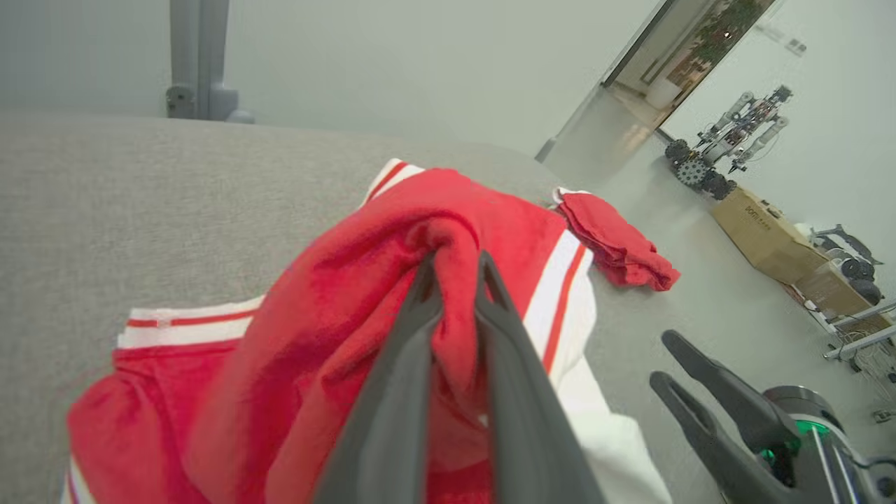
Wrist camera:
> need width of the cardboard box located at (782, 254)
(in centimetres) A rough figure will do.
30
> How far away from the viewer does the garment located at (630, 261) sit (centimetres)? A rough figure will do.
39
